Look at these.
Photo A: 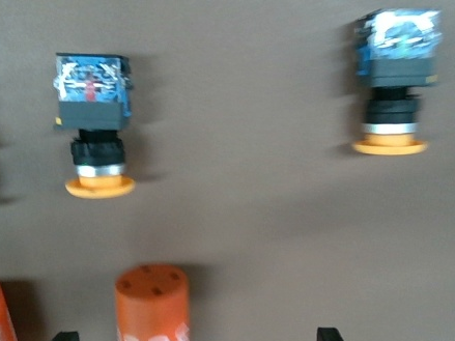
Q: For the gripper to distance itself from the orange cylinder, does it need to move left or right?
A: right
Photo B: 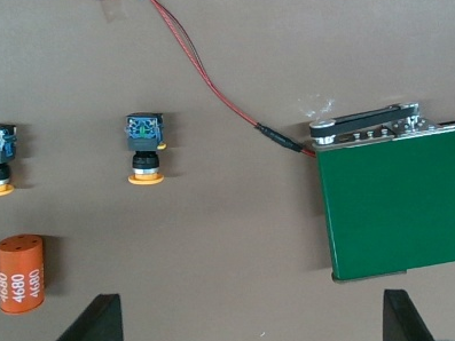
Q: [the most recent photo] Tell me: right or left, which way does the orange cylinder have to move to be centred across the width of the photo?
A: right
